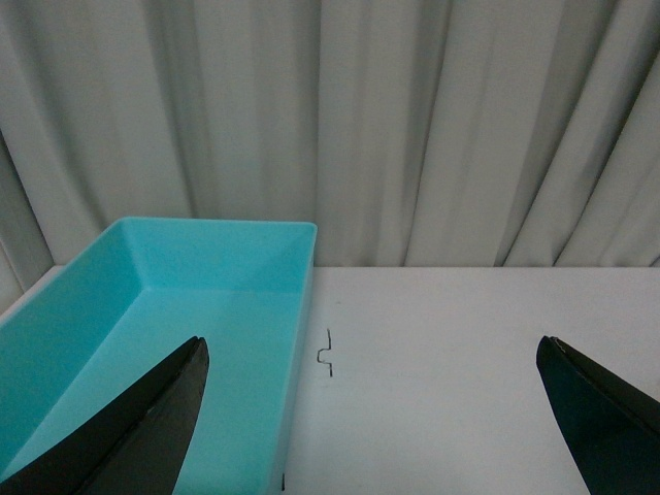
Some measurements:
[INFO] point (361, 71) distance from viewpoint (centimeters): 44.0
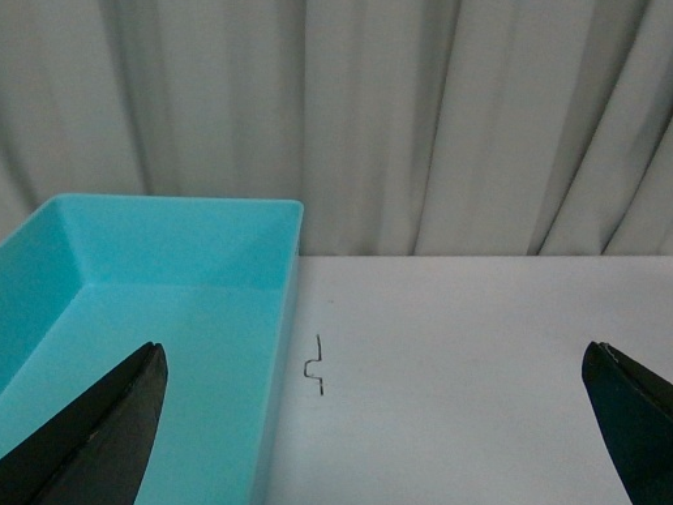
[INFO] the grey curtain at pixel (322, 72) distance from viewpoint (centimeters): 46.6
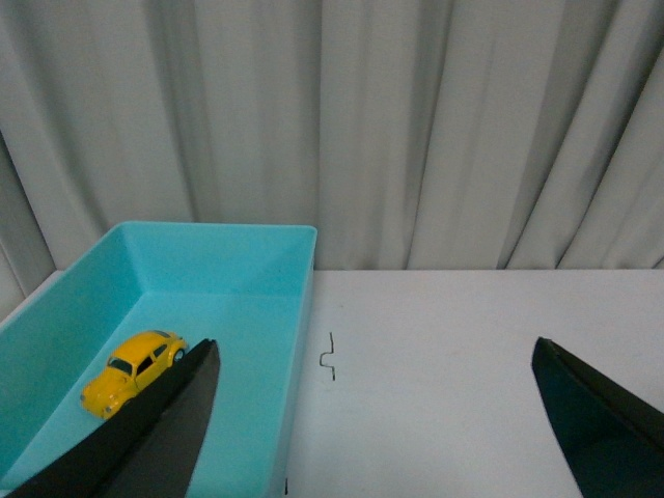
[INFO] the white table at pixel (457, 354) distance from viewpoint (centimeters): 45.8
